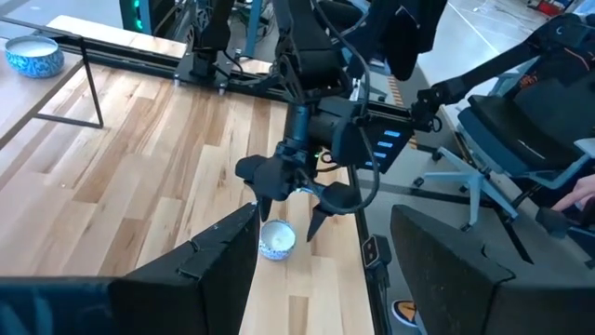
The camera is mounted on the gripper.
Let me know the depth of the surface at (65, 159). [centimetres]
52.0
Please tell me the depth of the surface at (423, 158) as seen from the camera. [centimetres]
237.6
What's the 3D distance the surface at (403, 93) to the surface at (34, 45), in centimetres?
295.8
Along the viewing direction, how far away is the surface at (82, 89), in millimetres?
644
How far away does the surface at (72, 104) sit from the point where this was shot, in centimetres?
60.7
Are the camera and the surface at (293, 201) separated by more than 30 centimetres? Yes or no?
yes
